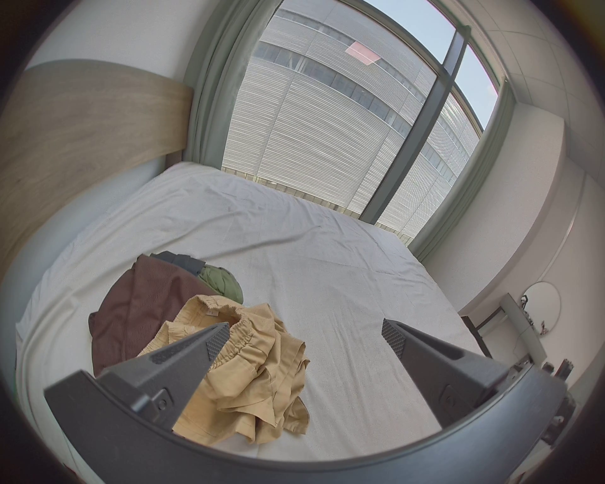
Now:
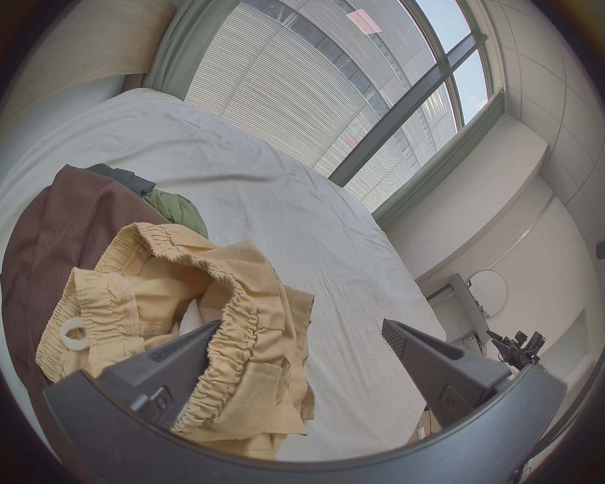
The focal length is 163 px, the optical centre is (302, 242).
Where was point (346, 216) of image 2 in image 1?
[374, 258]
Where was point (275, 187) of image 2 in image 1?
[300, 244]
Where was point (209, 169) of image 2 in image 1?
[244, 240]
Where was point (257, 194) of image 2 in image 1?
[283, 255]
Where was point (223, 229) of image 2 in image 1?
[255, 290]
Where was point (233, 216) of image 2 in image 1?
[262, 278]
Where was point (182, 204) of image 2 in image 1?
[224, 277]
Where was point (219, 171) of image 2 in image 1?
[252, 239]
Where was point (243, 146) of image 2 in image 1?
[273, 208]
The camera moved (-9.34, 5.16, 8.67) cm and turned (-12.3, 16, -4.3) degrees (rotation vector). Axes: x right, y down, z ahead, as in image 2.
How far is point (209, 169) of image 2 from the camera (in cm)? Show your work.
In image 1: (244, 240)
Lens distortion: too large to triangulate
Depth ≈ 36.8 cm
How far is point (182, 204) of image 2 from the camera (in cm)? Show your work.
In image 1: (224, 277)
Lens distortion: too large to triangulate
Depth ≈ 21.3 cm
